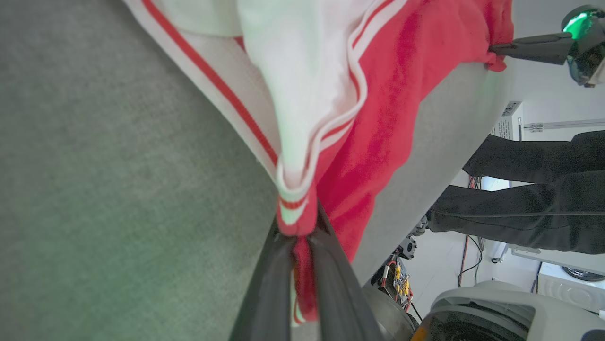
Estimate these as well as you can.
Question: how far the point at (491,316) from the point at (138,192)
[metres]
Answer: 0.452 metres

Question: how far the point at (190,105) from the point at (49,265)
[metres]
Answer: 0.083 metres

Question: how far the point at (226,251) from the point at (71,122)
[metres]
Answer: 0.087 metres

Question: Say whether the point at (190,105) is located less than 0.05 metres from the camera that shot this. (Y/N)
Answer: N

Question: What distance is the point at (491,316) from the camera at? [metres]
Answer: 0.311 metres

